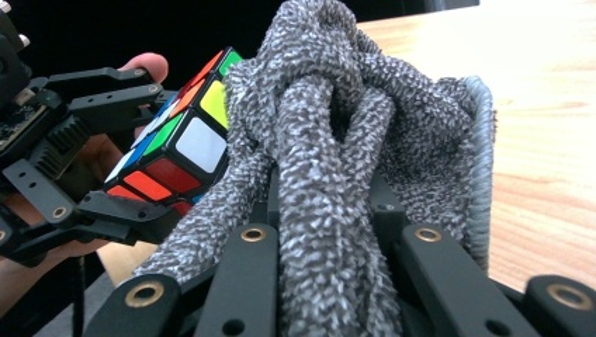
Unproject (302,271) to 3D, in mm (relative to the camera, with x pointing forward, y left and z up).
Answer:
(61, -1, -21)

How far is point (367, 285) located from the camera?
0.067m

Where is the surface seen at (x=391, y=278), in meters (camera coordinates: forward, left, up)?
(0.073, -0.023, -0.027)

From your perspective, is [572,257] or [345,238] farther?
[572,257]

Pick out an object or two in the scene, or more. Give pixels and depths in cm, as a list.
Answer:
- bunched grey knitted cloth [338, 176]: 7.3 cm
- cube [179, 141]: 11.2 cm

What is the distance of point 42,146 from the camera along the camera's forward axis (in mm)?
147

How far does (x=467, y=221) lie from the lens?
0.100m

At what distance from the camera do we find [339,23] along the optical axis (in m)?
0.100

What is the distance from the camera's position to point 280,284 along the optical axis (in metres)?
0.063

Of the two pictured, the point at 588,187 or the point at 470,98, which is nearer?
the point at 470,98

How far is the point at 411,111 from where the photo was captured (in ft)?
0.329

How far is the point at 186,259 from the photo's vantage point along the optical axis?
7.5 cm

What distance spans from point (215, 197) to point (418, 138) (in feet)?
0.232

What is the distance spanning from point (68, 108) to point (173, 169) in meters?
0.095

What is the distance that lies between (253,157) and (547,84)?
0.312 meters

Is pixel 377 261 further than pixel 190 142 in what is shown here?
No

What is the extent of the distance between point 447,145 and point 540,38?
1.125 ft

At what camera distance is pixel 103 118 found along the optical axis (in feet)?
0.542
